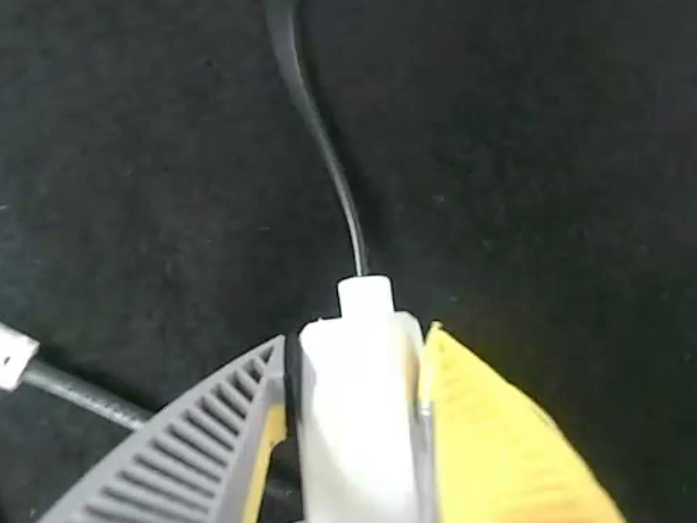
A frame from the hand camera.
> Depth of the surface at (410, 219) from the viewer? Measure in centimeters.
13.6
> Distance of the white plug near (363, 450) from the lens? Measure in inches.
4.6
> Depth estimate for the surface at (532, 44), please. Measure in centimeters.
13.7
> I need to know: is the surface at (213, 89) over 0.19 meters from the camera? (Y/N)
N
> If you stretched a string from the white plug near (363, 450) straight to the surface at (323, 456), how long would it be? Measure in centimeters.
0.8
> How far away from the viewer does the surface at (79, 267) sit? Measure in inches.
5.0
